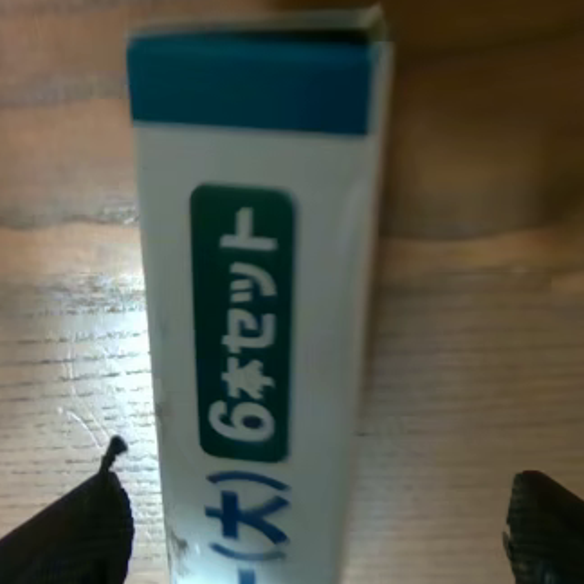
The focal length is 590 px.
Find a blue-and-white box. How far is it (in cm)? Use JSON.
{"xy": [258, 94], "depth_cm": 4.5}
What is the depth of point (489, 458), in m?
0.15
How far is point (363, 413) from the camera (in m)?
0.15
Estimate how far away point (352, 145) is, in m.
0.05
